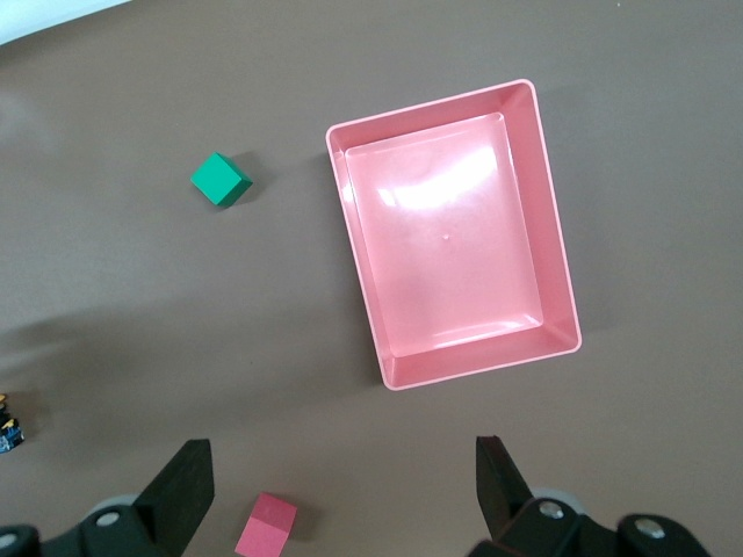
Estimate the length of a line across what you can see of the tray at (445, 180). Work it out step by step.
True span: about 32.9 cm
Edge pixels: (428, 104), (490, 369)
Apparent span = sqrt((490 - 428)^2 + (369 - 104)^2) = 272 px
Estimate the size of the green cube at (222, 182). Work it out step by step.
True span: about 6.1 cm
Edge pixels: (203, 163), (237, 197)
Apparent span = sqrt((237 - 203)^2 + (197 - 163)^2) = 48 px
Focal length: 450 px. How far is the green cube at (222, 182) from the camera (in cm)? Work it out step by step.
Depth = focal length * true span / apparent span = 450 * 6.1 / 48 = 57.2 cm
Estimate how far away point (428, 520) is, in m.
0.676
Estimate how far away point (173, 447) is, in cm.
67.7
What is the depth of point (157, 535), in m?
0.112
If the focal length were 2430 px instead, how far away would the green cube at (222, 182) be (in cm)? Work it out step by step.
Depth = focal length * true span / apparent span = 2430 * 6.1 / 48 = 308.8 cm
